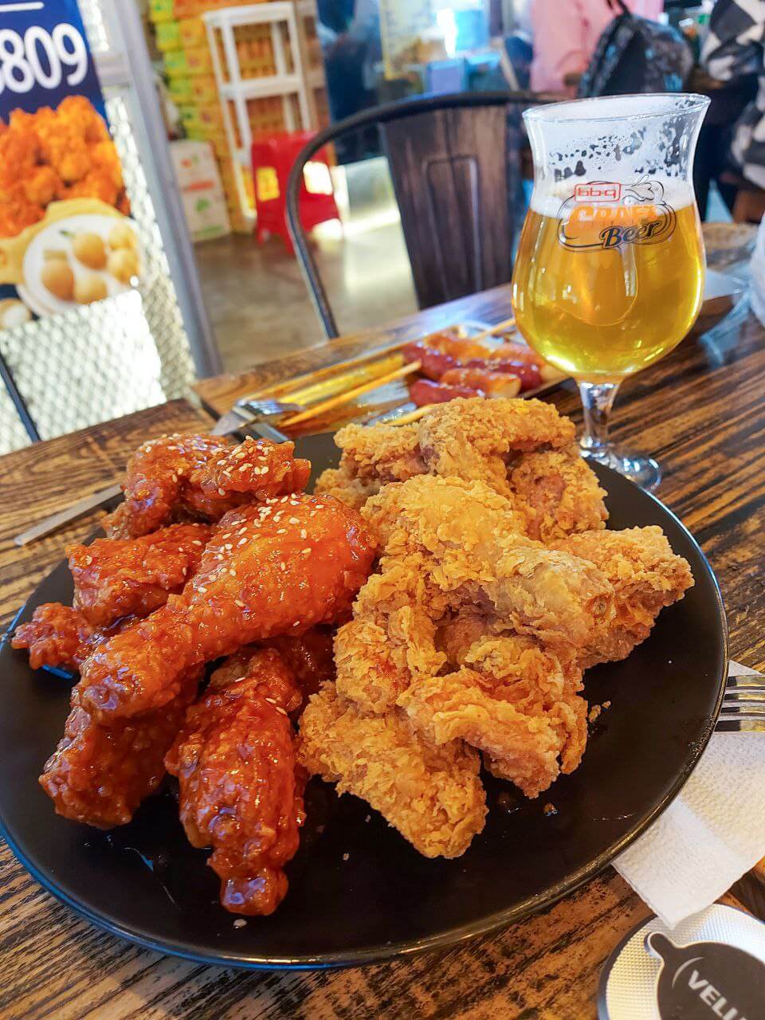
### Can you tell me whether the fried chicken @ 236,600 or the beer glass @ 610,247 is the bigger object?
the beer glass

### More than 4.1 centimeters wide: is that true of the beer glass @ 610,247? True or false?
true

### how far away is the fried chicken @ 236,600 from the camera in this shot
33.9 centimeters

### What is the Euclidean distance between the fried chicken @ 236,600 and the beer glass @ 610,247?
22.1 centimeters

